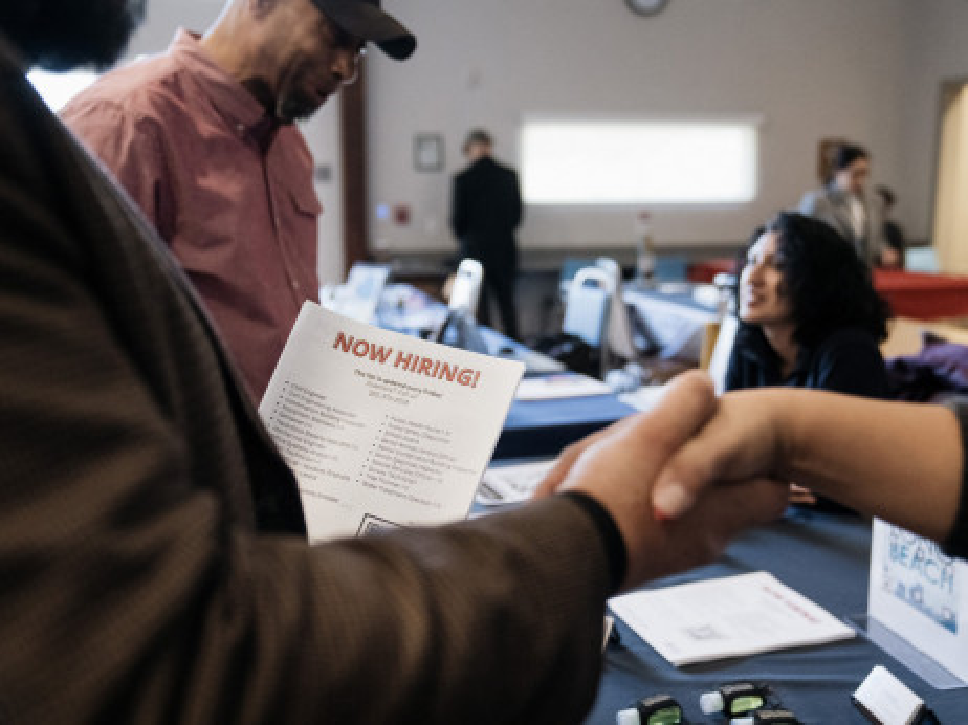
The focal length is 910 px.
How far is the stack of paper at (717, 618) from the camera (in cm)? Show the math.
Edge pixels: (609, 601), (855, 635)
Actual size ≈ 36.7 cm
Size in the image = sqrt((855 - 609)^2 + (635 - 601)^2) = 248 px
Distance from the camera = focal length * actual size / size in the image = 910 * 36.7 / 248 = 134.7 cm
